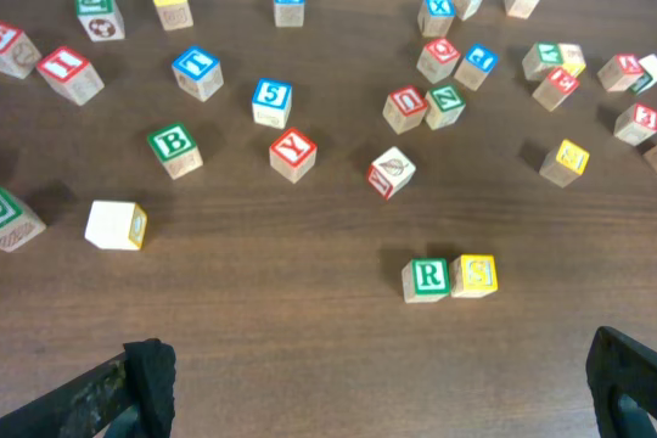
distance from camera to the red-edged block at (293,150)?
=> 34 cm
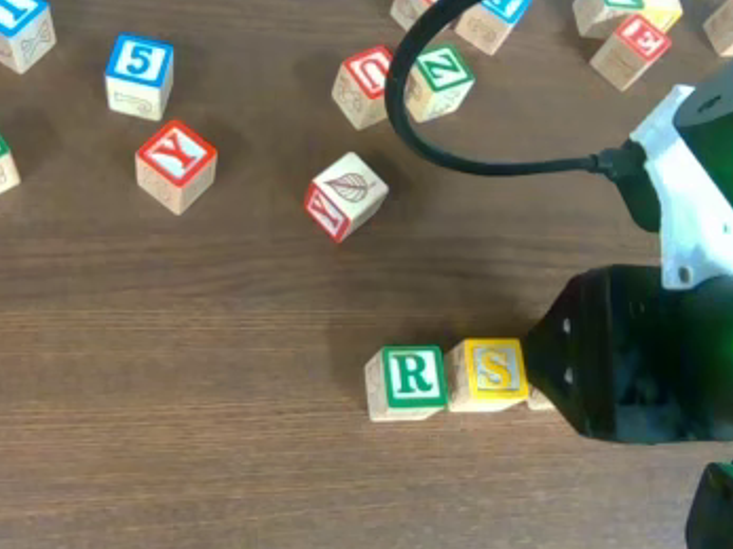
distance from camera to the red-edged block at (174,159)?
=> 34 cm
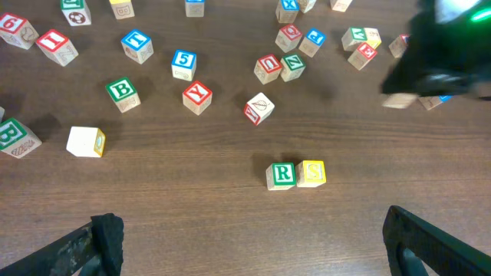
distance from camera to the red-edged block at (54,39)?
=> 34 cm
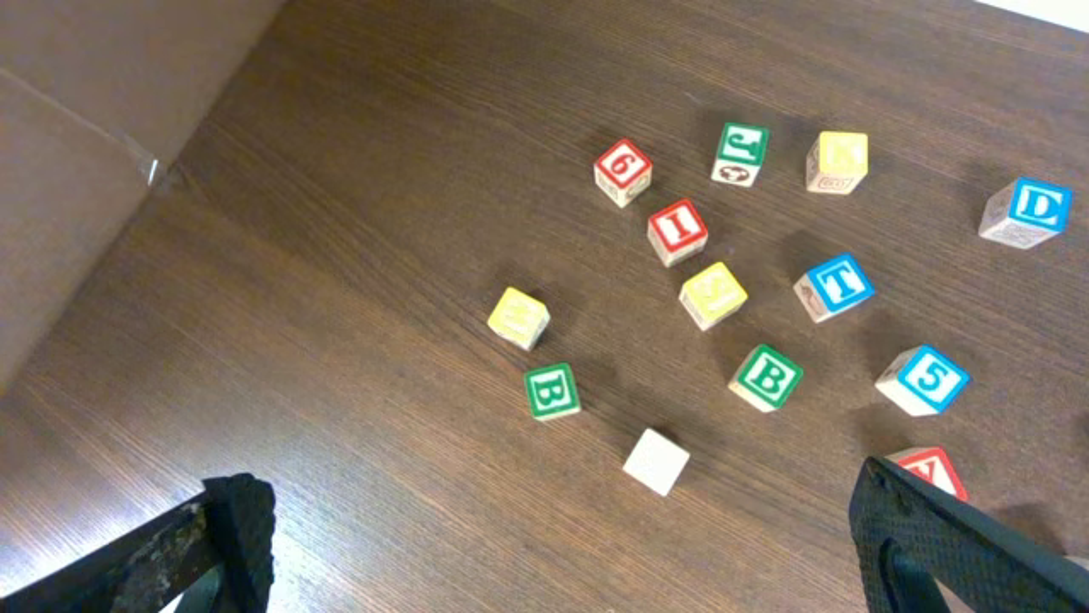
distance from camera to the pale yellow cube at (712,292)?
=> 36 cm
